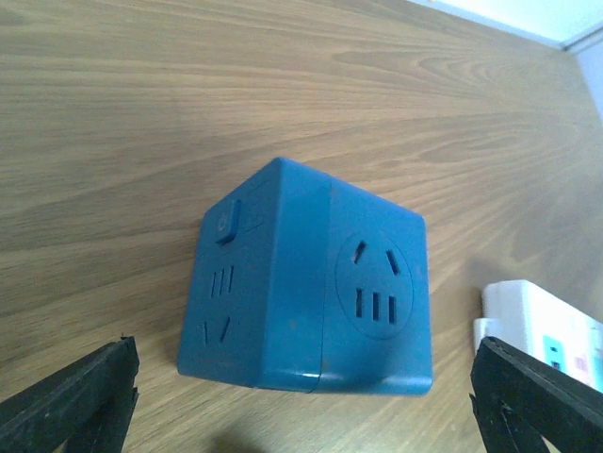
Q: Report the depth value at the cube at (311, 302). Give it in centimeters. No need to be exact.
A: about 8cm
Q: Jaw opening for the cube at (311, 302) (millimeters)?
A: about 52mm
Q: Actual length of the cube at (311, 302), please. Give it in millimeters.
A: about 78mm
